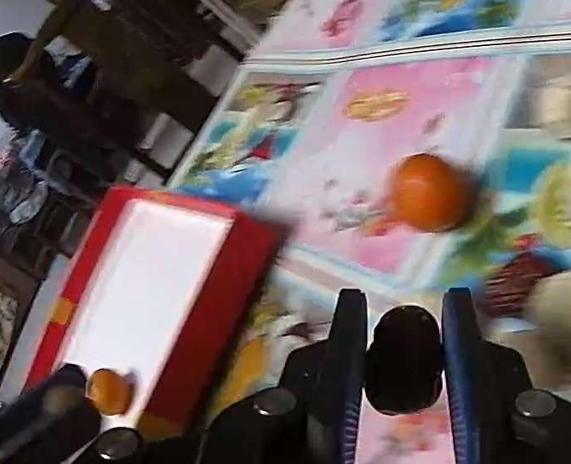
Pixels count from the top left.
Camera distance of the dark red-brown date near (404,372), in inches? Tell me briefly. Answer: About 4.5 inches.
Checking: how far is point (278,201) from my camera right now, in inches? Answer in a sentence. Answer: I'd estimate 13.1 inches.
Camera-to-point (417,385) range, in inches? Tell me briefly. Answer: Depth: 4.4 inches.
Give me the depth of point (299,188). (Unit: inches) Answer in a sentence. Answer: The camera is 12.6 inches from point (299,188).
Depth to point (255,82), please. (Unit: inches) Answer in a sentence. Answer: Its depth is about 17.4 inches.
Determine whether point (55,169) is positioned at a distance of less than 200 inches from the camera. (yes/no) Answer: Yes
